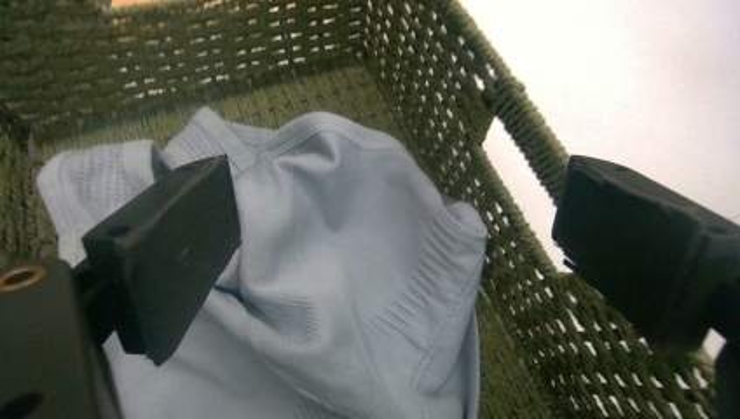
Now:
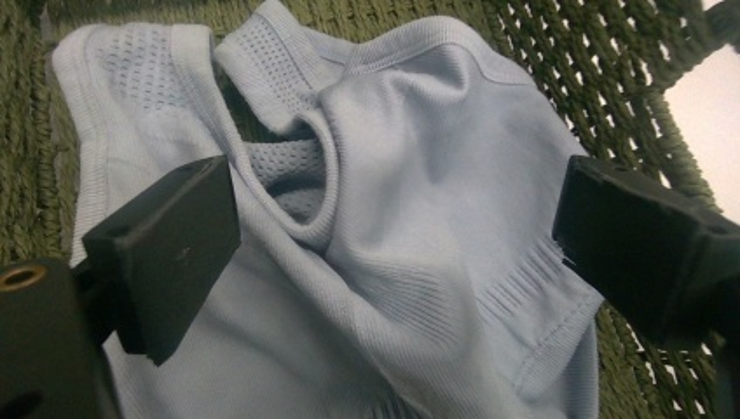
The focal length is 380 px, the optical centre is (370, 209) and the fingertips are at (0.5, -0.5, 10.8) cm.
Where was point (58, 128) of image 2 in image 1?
[43, 227]
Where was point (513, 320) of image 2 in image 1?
[409, 329]
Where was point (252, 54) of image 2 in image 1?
[189, 152]
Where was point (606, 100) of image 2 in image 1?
[456, 151]
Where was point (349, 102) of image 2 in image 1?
[250, 183]
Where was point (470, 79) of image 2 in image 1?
[341, 153]
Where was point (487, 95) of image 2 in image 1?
[366, 159]
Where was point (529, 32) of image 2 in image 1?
[407, 104]
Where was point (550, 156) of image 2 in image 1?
[415, 199]
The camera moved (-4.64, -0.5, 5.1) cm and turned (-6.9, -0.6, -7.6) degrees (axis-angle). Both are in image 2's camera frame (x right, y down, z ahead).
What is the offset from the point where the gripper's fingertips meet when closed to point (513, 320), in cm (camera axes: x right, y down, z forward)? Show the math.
Same point in image 1: (409, 329)
Lens distortion: small
With the camera's turn undone = (409, 329) rotated by (6.9, 0.6, 7.6) degrees = (399, 285)
Parallax in x = 399 − 513 = -114 px
Pixels from centre = 399 − 370 = 29 px
Depth = (focal length × move right − pixels from centre × move ahead) ÷ parallax = (380 × (-4.64) − 29 × 5.1) ÷ (-114) = (-1763.2 − 147.9) ÷ (-114) = -1911.1 ÷ (-114) = 16.8 cm
Right of the camera = (x − centre x) × depth ÷ focal length = (513 − 370) × 16.8 ÷ 380 = 6.3 cm
Down from the camera = (y − centre y) × depth ÷ focal length = (320 − 209) × 16.8 ÷ 380 = 4.9 cm
From the fingertips = (right, down, depth) − fingertips = (6.3, 4.9, 16.8) − (0.5, -0.5, 10.8) = (5.8, 5.4, 6.0) cm
Between the fingers? no
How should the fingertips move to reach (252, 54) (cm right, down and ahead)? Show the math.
Same point in image 1: (189, 152)
Lens distortion: small
With the camera's turn undone = (189, 152) rotated by (6.9, 0.6, 7.6) degrees = (201, 81)
Parallax in x = 201 − 252 = -51 px
Pixels from centre = 201 − 370 = -169 px
Depth = (focal length × move right − pixels from centre × move ahead) ÷ parallax = (380 × (-4.64) − (-169) × 5.1) ÷ (-51) = (-1763.2 − (-861.9)) ÷ (-51) = -901.3 ÷ (-51) = 17.7 cm
Right of the camera = (x − centre x) × depth ÷ focal length = (252 − 370) × 17.7 ÷ 380 = -5.5 cm
Down from the camera = (y − centre y) × depth ÷ focal length = (54 − 209) × 17.7 ÷ 380 = -7.2 cm
From the fingertips = (right, down, depth) − fingertips = (-5.5, -7.2, 17.7) − (0.5, -0.5, 10.8) = (-6.0, -6.7, 6.9) cm
Between the fingers? no
